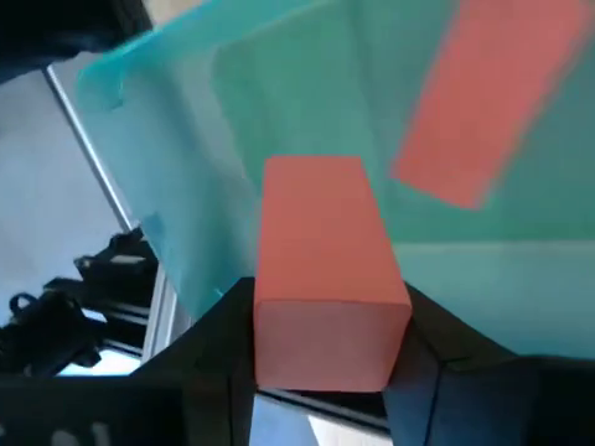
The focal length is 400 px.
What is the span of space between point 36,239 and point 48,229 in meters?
0.143

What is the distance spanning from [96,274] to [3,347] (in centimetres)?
9.4

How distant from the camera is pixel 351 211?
0.103 metres

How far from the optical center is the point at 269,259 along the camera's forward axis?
85 mm

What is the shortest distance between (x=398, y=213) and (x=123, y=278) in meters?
0.269

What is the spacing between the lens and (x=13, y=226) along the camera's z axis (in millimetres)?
1768

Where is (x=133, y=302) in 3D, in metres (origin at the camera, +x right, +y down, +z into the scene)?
(-0.141, 0.069, 0.334)

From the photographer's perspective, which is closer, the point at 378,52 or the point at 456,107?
the point at 456,107

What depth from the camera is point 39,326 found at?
34.2cm

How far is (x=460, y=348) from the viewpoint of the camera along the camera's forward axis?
0.069m

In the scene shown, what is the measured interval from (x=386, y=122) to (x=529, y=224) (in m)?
0.067

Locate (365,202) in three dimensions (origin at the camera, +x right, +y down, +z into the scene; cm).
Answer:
(1.7, -0.5, 10.7)

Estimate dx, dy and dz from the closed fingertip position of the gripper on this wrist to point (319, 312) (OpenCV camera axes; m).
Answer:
(0.002, -0.002, -0.033)

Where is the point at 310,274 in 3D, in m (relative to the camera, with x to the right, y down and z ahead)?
(0.002, 0.010, 0.081)

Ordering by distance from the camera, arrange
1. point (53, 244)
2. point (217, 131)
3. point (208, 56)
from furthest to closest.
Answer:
1. point (53, 244)
2. point (217, 131)
3. point (208, 56)

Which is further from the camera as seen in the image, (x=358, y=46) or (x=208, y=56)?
(x=208, y=56)

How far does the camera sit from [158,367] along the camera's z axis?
0.059m

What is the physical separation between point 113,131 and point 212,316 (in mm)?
105

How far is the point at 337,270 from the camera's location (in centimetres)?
8.3

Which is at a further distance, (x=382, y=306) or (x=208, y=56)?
(x=208, y=56)

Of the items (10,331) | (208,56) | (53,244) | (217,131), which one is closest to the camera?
(208,56)

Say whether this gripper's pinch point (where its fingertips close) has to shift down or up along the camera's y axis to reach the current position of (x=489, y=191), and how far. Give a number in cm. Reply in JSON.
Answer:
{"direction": "up", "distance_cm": 2.9}

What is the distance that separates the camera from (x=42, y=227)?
5.491 ft

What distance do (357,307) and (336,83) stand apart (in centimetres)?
11.6

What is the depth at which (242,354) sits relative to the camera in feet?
0.248

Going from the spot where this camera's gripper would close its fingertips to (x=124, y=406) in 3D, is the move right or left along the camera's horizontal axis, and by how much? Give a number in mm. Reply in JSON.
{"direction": "left", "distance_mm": 18}

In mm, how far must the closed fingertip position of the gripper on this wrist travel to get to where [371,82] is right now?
94
